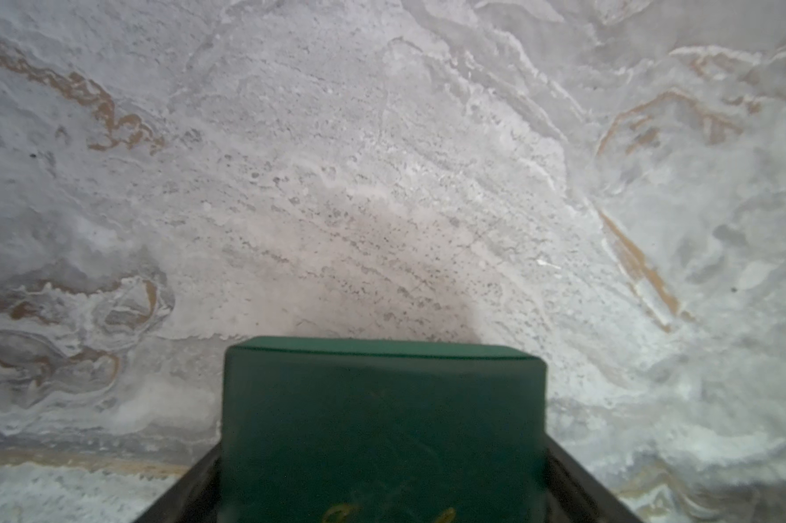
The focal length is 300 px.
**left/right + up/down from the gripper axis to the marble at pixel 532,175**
0.058 metres right / 0.067 metres up.

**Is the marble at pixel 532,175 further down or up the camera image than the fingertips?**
Up.

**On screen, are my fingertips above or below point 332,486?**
Above.

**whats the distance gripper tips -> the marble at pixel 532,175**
0.106 metres.

